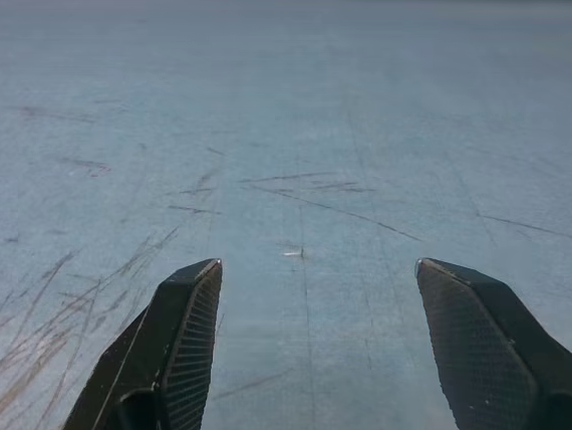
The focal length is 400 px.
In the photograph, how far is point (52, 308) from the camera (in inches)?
5.80

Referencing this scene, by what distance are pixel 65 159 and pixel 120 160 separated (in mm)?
31

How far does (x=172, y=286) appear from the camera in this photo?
0.080m

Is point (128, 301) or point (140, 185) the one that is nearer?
point (128, 301)

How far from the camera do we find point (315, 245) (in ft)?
0.579

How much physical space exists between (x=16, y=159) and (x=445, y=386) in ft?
0.765

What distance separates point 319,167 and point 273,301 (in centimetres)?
9.0

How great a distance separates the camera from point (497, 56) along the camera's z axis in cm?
34.2

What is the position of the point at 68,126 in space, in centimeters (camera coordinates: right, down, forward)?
(-13.4, -5.5, 23.8)

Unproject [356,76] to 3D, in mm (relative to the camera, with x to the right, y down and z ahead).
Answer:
(53, -104, 302)

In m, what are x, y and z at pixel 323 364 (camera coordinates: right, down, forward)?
(0.013, 0.052, 0.136)

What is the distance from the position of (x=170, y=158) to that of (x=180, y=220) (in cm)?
5.0

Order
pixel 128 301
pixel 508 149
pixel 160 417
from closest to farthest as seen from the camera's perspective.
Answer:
pixel 160 417 → pixel 128 301 → pixel 508 149

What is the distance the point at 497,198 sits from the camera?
20.5 centimetres

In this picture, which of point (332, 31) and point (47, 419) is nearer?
point (47, 419)

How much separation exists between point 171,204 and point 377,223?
100 millimetres

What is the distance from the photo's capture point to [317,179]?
0.210m

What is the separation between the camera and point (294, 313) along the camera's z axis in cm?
15.1

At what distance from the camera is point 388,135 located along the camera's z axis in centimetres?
24.5

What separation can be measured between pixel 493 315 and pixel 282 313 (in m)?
0.089

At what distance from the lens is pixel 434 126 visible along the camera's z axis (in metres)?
0.255

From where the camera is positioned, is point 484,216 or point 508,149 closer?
point 484,216

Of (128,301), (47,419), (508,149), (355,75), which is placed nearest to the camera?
(47,419)
